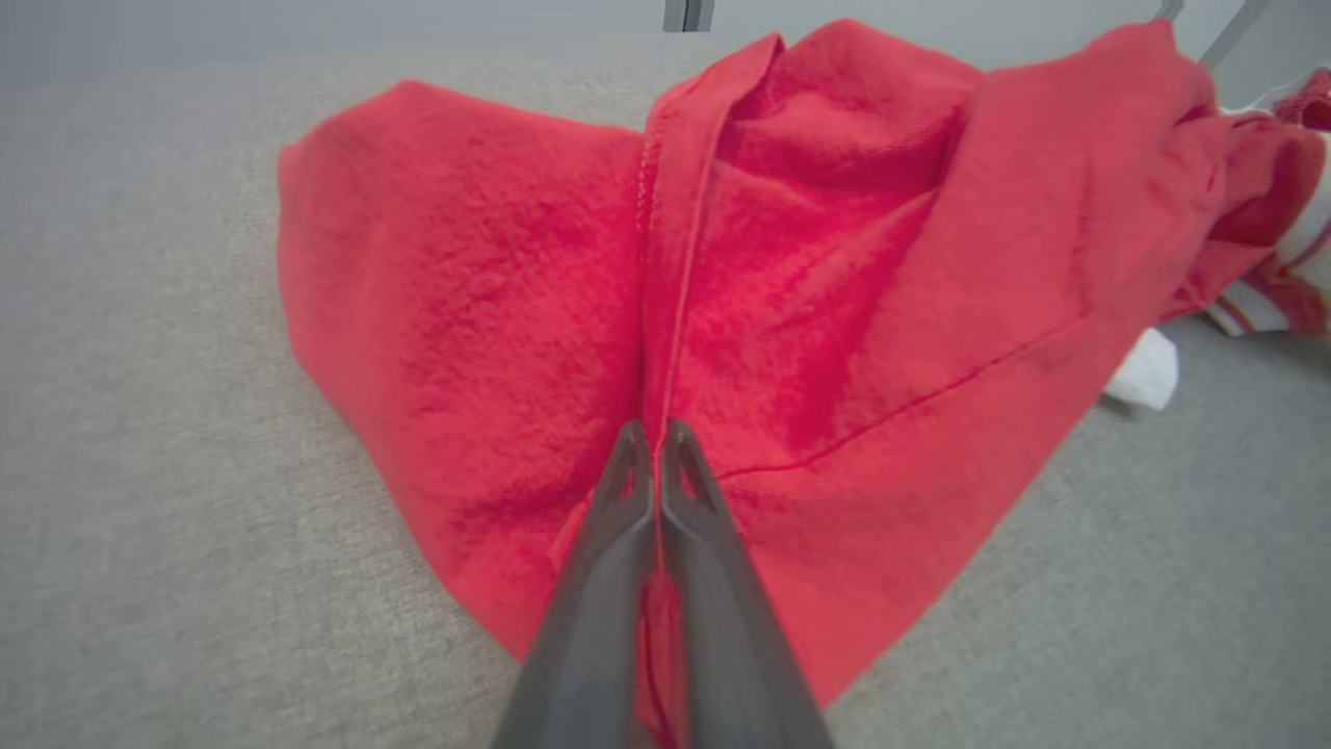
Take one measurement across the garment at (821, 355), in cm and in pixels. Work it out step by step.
Actual size: about 15.2 cm
Edge pixels: (776, 37), (866, 667)
Apparent size = sqrt((866 - 776)^2 + (667 - 37)^2) = 636 px
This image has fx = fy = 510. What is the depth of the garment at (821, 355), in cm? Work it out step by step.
Depth = focal length * actual size / apparent size = 510 * 15.2 / 636 = 12.2 cm
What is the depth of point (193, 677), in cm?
9.2
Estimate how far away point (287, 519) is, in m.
0.111
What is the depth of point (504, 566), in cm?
10.0
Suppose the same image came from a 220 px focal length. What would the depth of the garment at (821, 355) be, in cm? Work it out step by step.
Depth = focal length * actual size / apparent size = 220 * 15.2 / 636 = 5.3 cm
